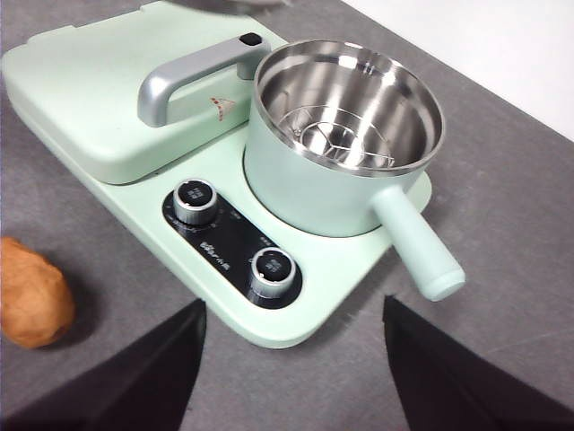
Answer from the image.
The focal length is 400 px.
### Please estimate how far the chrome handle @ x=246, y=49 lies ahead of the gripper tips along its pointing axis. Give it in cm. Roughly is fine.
Still 28 centimetres.

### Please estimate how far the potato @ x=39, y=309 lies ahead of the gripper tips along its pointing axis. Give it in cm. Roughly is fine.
Still 13 centimetres.

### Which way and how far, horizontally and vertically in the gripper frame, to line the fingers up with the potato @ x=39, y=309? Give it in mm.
Move the gripper 173 millimetres to the left and 87 millimetres down.

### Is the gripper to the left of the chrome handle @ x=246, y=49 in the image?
No.

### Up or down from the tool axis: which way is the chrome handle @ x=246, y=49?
Move the gripper up.

